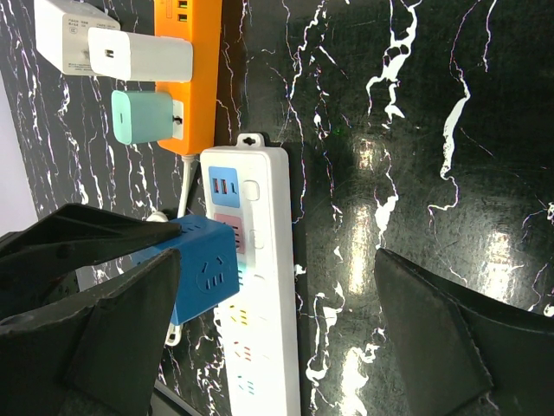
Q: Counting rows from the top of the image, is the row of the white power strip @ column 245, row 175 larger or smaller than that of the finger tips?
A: smaller
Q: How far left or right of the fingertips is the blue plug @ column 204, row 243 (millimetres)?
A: 52 mm left
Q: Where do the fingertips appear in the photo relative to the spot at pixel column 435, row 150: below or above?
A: below
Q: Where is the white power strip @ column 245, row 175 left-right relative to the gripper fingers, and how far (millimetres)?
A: 26 mm left
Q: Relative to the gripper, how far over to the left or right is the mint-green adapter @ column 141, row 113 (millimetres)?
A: 112 mm left
